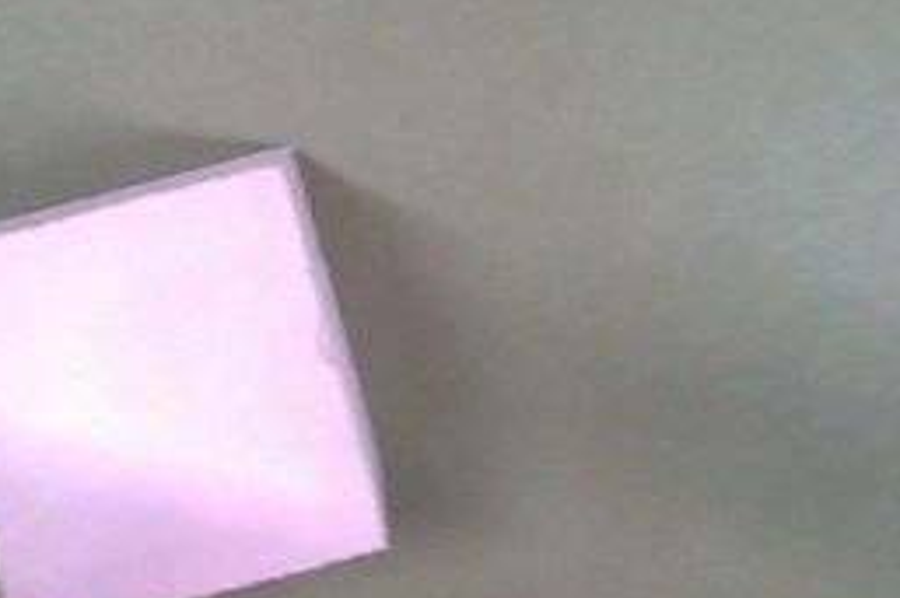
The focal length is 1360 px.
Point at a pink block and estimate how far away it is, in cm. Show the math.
Position in the image: (134, 354)
Endpoints: (90, 200), (200, 597)
Size in the image = √((200 − 90)² + (597 − 200)²) = 412 px
Real size ≈ 6.3 cm
Depth = focal length × real size ÷ size in the image = 1360 × 6.3 ÷ 412 = 20.8 cm
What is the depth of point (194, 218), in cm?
20.2
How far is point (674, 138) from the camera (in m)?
0.26
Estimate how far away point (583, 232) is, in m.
0.26
